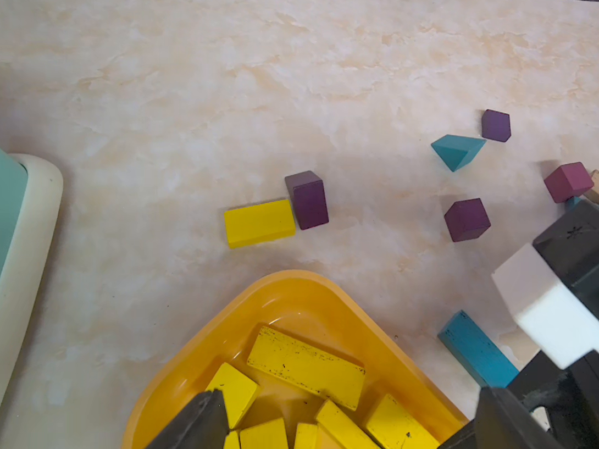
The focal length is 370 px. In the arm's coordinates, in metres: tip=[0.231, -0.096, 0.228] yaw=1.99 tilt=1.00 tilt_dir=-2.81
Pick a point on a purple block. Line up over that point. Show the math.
Purple block: pixel (308, 199)
Going straight down, the gripper lands at: (310, 423)
Offset right in the picture ≈ -0.011 m
Offset up in the picture ≈ 0.170 m
Picture right, in the arm's axes = (cos(yaw), sin(yaw)) = (cos(1.99), sin(1.99)) = (-0.407, 0.913)
Picture up, in the arm's axes = (-sin(yaw), cos(yaw)) = (-0.913, -0.407)
Move = offset right × picture right + offset up × picture up = -0.011 × (-0.407, 0.913) + 0.170 × (-0.913, -0.407) = (-0.151, -0.079) m
New position = tip + move = (0.231, -0.096) + (-0.151, -0.079) = (0.080, -0.175) m
Length of the move = √((-0.151)² + (-0.079)²) = 0.170 m
Lined up already (within 0.02 m)? 0.170 ≥ 0.02, so no
